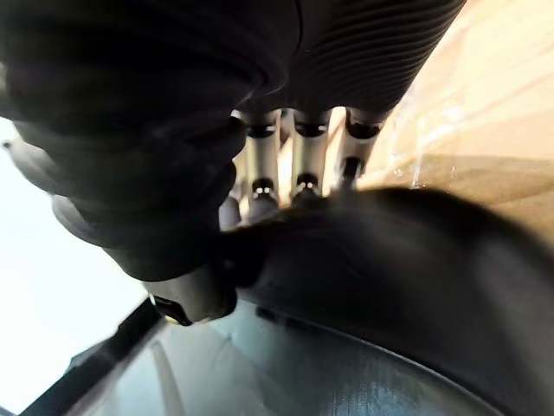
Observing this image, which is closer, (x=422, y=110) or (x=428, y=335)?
(x=428, y=335)

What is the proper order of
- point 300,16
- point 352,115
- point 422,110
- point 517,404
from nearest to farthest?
point 300,16
point 517,404
point 352,115
point 422,110

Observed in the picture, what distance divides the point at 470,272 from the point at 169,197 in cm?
11.2

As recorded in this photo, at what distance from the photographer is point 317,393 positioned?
96 mm

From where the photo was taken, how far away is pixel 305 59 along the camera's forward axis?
0.06 metres

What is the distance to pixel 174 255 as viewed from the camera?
75 millimetres

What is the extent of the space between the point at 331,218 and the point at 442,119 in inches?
3.89

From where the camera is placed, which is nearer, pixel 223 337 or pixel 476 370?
pixel 476 370

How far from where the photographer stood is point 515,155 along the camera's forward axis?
122 mm

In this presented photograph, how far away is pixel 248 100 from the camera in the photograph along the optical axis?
85 millimetres

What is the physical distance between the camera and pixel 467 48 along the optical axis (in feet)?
0.51

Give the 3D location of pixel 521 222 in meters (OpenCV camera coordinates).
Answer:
(0.108, 0.002, 0.111)

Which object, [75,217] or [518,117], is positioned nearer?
[75,217]

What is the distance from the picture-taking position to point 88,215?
0.06 m

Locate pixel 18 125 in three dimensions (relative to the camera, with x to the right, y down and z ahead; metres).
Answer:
(-0.045, -0.017, 0.045)

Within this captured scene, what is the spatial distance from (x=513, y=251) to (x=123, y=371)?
0.649ft

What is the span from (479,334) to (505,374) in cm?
1.3

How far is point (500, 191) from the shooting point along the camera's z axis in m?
0.12

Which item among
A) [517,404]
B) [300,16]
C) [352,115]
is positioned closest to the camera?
[300,16]

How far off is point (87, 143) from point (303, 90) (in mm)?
59

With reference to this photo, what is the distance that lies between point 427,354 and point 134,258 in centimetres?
9.8

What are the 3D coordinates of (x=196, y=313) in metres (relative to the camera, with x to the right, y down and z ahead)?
(-0.027, 0.035, 0.097)

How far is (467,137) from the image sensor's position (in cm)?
14.3
